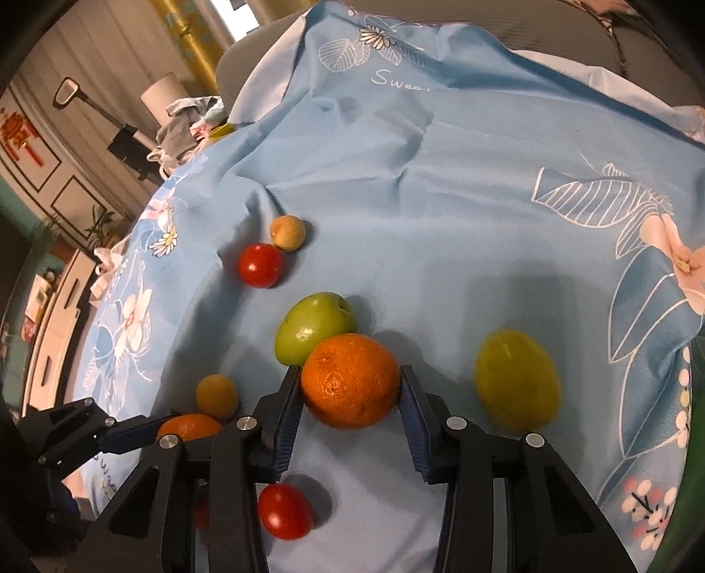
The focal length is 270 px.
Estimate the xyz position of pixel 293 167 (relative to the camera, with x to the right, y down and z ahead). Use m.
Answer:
(-0.051, -0.117, 0.213)

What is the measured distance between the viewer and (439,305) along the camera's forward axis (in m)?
0.134

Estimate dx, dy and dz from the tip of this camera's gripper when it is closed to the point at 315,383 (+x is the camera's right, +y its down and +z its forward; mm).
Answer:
(-14, -6, -31)

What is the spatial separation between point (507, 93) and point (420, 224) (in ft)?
0.933

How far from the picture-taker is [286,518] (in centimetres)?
8.8

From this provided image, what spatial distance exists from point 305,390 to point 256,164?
0.271 m

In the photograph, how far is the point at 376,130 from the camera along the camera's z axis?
188 millimetres

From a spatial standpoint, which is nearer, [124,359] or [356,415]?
[356,415]

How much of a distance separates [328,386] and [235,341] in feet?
0.319

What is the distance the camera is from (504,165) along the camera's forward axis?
0.131 m

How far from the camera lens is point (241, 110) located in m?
0.396

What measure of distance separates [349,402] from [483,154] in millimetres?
184

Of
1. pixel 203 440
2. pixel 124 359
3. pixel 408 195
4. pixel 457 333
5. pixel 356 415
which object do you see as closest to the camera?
pixel 203 440

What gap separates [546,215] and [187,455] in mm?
197

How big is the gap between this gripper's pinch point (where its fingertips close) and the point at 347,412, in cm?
3.5

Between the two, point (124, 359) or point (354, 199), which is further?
point (124, 359)

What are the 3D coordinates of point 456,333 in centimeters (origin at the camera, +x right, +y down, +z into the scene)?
(5.1, 1.5, 12.4)

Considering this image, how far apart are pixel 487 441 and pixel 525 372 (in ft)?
0.102

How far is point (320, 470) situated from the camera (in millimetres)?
112

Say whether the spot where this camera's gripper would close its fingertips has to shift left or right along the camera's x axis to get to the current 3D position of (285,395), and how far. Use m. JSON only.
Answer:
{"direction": "left", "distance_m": 0.025}

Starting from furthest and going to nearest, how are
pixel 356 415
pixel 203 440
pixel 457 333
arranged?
pixel 457 333
pixel 356 415
pixel 203 440

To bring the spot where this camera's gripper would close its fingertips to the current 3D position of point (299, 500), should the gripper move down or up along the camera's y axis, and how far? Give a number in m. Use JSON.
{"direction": "down", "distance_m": 0.052}

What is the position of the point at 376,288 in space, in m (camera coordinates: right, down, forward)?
(0.014, -0.008, 0.151)

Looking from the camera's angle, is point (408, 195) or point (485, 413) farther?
point (408, 195)

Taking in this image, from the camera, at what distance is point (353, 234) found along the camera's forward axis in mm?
175

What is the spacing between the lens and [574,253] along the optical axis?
0.368 feet

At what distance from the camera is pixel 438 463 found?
0.064m
